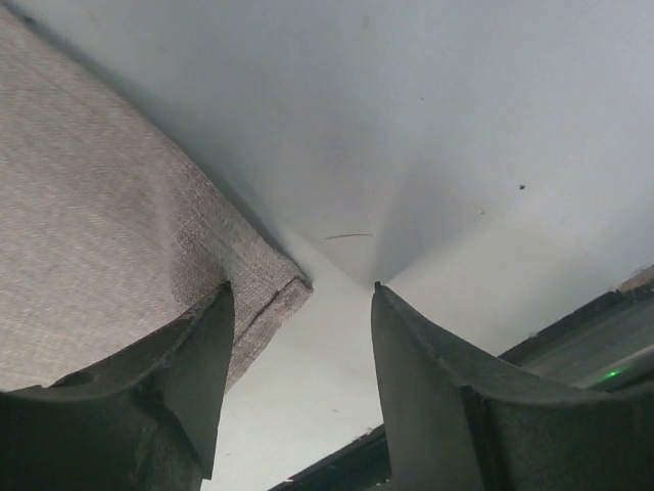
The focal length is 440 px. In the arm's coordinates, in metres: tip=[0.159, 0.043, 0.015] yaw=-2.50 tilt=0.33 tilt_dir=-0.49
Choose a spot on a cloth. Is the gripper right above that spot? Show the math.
Cloth: pixel (57, 232)
Where the gripper would land: (304, 284)
Offset right in the picture ~ -0.088 m
Offset up in the picture ~ 0.014 m
Picture right, in the arm's axes = (cos(yaw), sin(yaw)) = (cos(-2.50), sin(-2.50)) = (-0.801, -0.598)
Picture up, in the arm's axes = (-sin(yaw), cos(yaw)) = (0.598, -0.801)
Move = offset right * picture right + offset up * picture up = -0.088 * (-0.801, -0.598) + 0.014 * (0.598, -0.801) = (0.079, 0.041) m
Goal = tip + move = (0.159, 0.043) + (0.079, 0.041) = (0.238, 0.084) m
Distance to move = sqrt(0.079**2 + 0.041**2) = 0.089 m
Lined up (within 0.02 m)? 0.089 >= 0.02, so no
